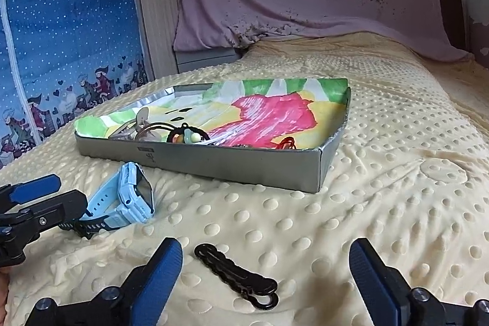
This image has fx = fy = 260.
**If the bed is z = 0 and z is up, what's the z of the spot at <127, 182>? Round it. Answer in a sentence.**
Measured up from the bed, the spot at <127, 182> is at 2cm.

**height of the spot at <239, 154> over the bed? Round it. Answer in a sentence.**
The spot at <239, 154> is 3cm above the bed.

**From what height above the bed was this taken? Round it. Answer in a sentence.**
The lens's height over the bed is 11cm.

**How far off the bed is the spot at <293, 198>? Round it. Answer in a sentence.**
Measured up from the bed, the spot at <293, 198> is at 0cm.

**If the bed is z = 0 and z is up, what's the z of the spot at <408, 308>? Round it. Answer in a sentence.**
Measured up from the bed, the spot at <408, 308> is at 4cm.

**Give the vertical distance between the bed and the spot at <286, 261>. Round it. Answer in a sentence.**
The spot at <286, 261> is 0cm above the bed.

